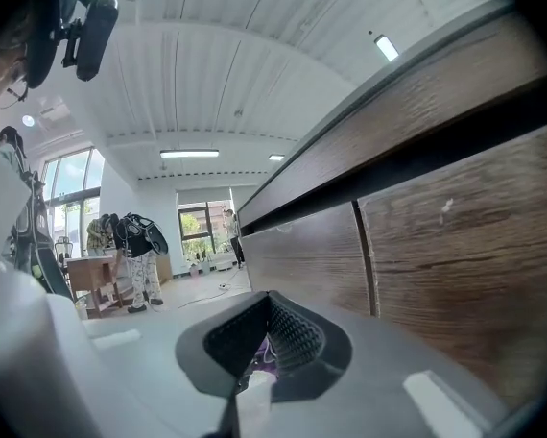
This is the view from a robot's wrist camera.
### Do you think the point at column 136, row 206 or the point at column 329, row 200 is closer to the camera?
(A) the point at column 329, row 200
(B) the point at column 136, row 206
A

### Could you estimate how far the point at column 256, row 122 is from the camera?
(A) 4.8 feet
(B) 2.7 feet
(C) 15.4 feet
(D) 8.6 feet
D

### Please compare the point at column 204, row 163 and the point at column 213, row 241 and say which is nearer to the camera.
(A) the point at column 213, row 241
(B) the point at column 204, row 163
B

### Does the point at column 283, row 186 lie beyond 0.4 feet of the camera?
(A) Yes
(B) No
A

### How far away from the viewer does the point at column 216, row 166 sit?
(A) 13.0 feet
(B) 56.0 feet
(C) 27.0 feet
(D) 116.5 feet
A

